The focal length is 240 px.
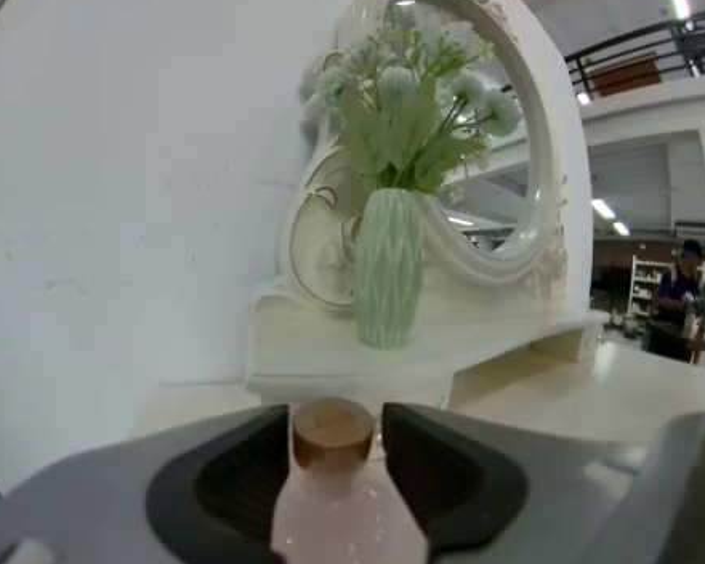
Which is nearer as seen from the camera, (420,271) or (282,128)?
(420,271)

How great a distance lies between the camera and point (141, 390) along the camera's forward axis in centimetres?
19.7

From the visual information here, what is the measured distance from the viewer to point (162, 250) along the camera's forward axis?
0.20 m

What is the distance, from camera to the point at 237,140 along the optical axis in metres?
0.22

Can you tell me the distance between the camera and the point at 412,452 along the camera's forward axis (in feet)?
0.25

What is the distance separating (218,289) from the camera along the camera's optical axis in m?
0.23

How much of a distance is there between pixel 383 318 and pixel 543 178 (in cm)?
58.9

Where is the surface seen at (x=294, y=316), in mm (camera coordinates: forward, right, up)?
(220, -54, -32)

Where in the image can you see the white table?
(614,398)

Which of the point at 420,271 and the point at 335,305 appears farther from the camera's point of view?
the point at 335,305

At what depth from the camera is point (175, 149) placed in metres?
0.20

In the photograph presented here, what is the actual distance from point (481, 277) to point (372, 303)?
0.734 feet

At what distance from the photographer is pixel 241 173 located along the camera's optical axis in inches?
9.00

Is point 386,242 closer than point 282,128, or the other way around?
point 386,242

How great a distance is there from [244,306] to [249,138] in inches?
7.26

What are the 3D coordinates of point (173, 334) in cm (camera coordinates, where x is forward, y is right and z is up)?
(21.3, -18.8, -5.5)

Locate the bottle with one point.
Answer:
[350,550]

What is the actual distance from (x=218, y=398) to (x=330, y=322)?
0.14 metres

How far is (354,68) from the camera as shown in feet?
0.54
